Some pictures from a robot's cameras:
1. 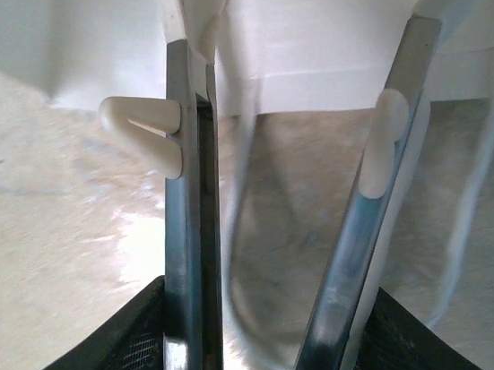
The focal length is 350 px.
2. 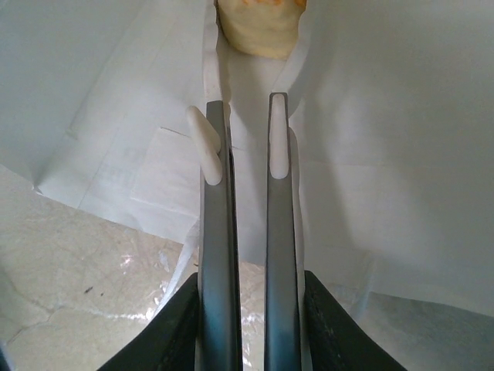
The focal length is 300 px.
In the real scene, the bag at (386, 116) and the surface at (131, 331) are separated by 20.3cm, point to point.
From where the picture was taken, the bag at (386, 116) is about 19.2cm away.
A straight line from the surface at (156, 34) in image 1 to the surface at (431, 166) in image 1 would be 11.0cm long.
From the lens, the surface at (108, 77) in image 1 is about 13.4cm away.
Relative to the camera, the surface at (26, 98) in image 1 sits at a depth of 13.9cm.
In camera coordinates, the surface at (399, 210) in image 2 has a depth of 18.2cm.
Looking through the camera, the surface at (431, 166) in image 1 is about 11.9cm away.
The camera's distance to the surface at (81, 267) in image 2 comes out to 18.4cm.
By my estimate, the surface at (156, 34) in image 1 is 12.9cm from the camera.
